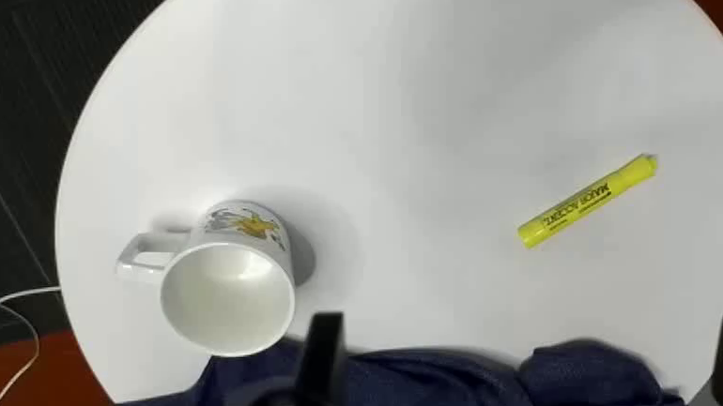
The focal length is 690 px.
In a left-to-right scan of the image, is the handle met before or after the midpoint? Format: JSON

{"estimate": "before"}

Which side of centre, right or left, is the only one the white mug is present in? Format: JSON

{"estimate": "left"}

